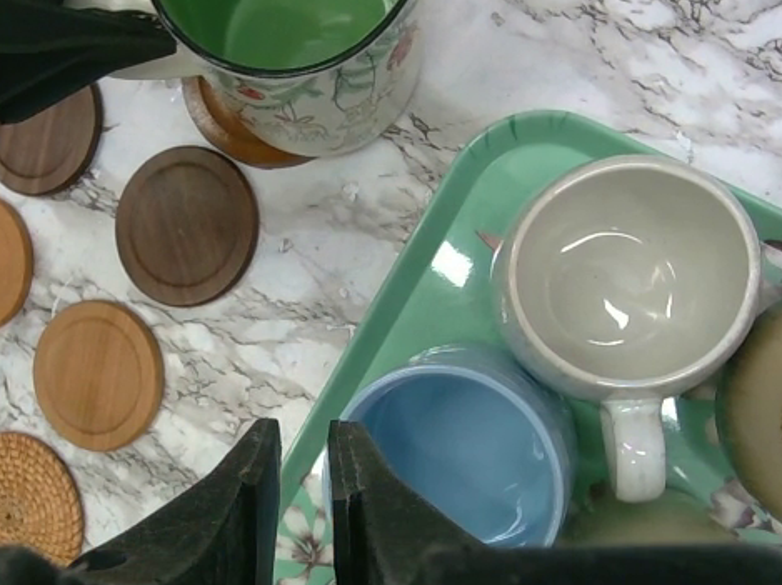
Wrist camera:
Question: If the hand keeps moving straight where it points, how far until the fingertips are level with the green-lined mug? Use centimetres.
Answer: 22 centimeters.

